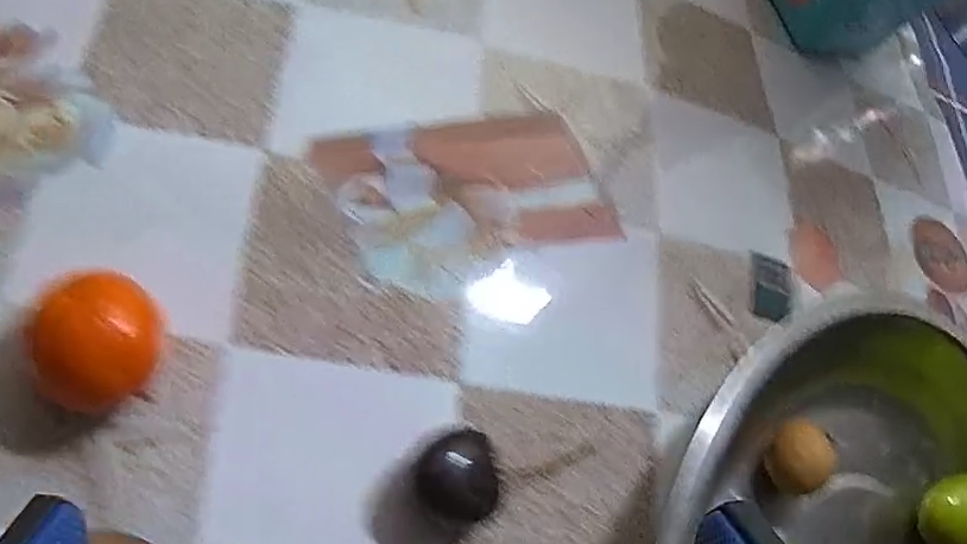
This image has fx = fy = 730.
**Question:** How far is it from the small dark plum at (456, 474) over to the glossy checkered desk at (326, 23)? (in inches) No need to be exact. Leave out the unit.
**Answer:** 6

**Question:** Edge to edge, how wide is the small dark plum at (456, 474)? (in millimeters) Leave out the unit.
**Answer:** 24

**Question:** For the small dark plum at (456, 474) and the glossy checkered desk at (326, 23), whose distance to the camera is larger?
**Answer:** glossy checkered desk

